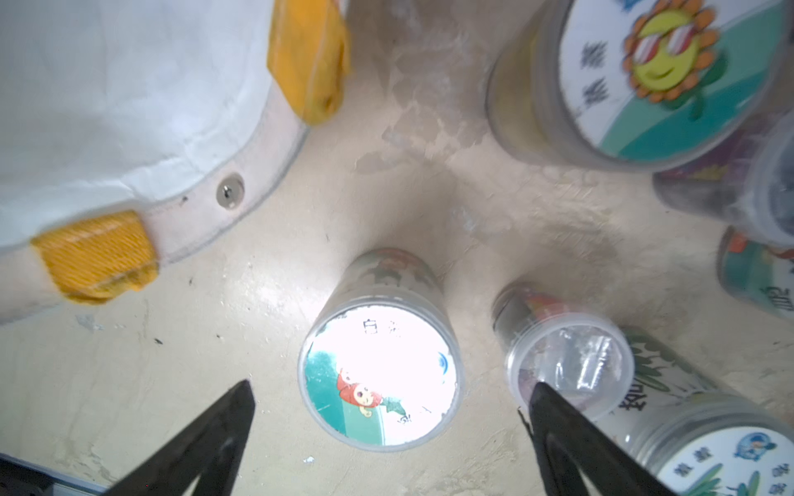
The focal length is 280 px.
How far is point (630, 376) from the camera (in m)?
0.155
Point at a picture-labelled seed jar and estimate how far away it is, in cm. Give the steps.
Location: (379, 362)
Opposite edges: (298, 379), (451, 329)
Size in the image = sqrt((451 - 298)^2 + (379 - 329)^2) = 161 px
True size ≈ 8.0 cm
Distance = focal length * true size / size in the image = 280 * 8.0 / 161 = 13.9 cm
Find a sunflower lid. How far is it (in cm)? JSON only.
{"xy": [668, 67], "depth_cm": 10.1}
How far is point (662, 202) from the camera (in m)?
0.196
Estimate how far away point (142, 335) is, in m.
0.240
